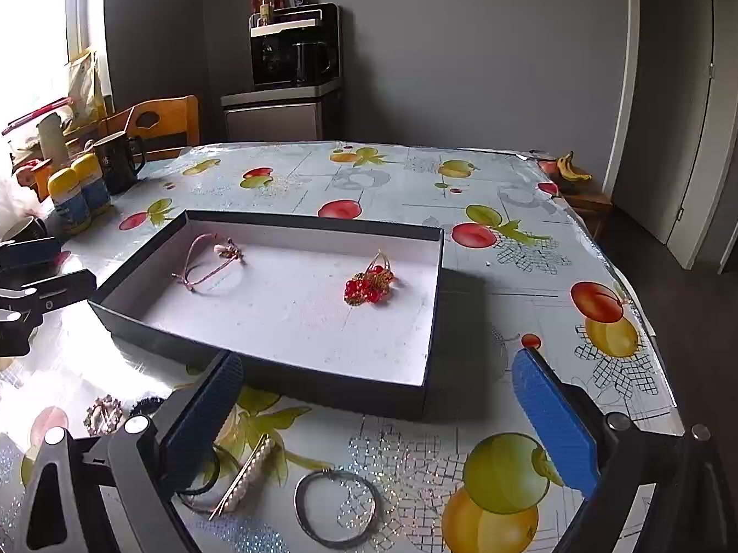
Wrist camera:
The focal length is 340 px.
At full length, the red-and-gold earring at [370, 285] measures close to 48 mm.
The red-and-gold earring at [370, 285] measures 31 mm across.
